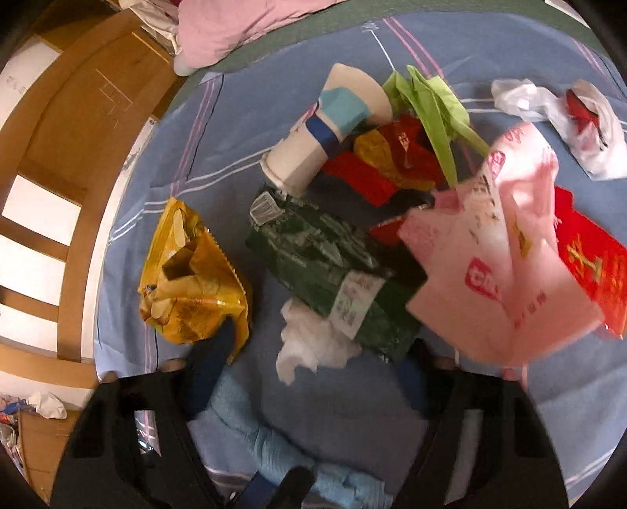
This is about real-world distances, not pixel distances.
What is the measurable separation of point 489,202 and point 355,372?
0.369 ft

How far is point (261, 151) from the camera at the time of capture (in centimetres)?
22.5

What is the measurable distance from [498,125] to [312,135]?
0.488ft

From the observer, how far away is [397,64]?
18.4 cm

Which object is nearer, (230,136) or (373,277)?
(373,277)

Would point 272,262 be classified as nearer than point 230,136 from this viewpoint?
Yes

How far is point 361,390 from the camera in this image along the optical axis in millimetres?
122

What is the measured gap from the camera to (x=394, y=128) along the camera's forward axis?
125 millimetres

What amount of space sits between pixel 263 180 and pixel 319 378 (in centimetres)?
16.9

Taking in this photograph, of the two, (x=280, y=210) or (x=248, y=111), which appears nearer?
(x=280, y=210)

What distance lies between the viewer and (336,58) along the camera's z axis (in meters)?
0.231

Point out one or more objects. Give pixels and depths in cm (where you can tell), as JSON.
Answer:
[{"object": "yellow chip bag", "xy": [192, 282], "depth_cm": 13.1}, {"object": "white tissue wad", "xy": [310, 345], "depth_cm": 12.0}, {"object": "green foil packet", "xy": [333, 270], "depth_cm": 10.2}, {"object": "red box", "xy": [588, 266]}, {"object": "pink printed plastic bag", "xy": [498, 250], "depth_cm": 6.3}]

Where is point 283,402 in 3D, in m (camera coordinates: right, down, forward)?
(-0.018, 0.099, 0.139)

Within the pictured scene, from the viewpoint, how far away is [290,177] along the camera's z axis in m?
0.121

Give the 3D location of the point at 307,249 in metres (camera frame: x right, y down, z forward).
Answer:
(-0.001, -0.002, 0.112)

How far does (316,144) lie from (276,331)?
0.120 metres

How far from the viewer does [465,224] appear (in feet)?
0.232

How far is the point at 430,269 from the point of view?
79mm
